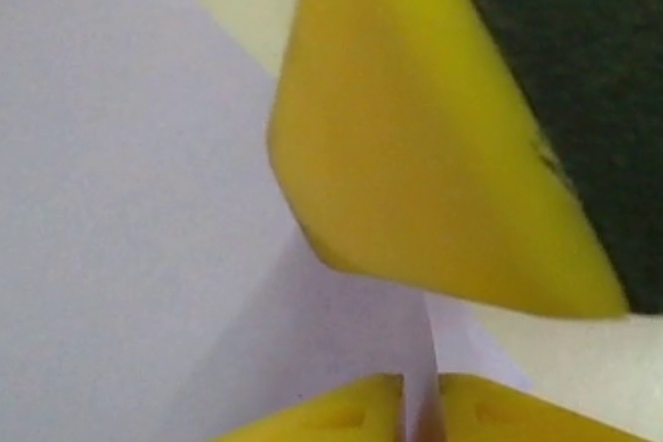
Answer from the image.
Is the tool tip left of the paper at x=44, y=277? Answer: No
